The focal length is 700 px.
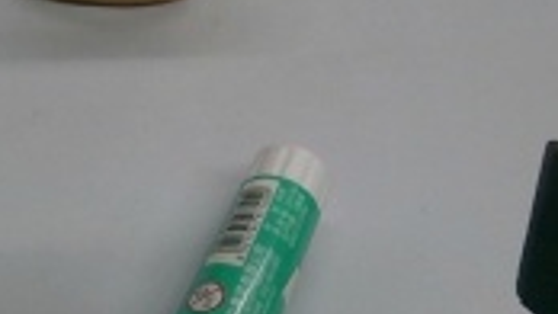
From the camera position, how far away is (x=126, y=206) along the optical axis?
20.9 centimetres

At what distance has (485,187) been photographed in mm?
267

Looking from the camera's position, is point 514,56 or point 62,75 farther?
point 514,56

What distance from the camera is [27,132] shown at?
21.3cm

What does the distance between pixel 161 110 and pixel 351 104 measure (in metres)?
0.074

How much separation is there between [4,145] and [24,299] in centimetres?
5.3

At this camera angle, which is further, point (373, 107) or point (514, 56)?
point (514, 56)

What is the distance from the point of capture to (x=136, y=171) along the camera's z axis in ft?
0.716

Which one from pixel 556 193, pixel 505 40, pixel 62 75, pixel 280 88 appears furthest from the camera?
pixel 505 40

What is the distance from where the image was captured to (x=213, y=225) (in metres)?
0.216

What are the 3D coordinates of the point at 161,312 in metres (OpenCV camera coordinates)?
(-0.033, 0.043, 0.192)

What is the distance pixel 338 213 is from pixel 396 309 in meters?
0.036

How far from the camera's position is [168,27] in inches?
10.43

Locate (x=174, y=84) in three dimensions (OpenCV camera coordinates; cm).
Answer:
(-3.8, -2.6, 24.8)

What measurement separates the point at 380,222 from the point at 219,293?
8.1 cm

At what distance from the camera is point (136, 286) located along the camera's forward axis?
194 mm

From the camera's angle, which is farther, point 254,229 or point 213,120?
point 213,120

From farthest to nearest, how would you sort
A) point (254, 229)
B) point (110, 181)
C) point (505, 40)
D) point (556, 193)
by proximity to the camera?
1. point (505, 40)
2. point (110, 181)
3. point (254, 229)
4. point (556, 193)

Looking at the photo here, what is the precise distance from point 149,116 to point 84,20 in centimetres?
5.1

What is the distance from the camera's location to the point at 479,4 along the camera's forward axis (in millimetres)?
342

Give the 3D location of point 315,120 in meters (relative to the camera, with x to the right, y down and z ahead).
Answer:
(0.012, -0.013, 0.259)

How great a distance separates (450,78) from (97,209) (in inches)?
6.37

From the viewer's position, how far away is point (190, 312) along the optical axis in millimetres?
171
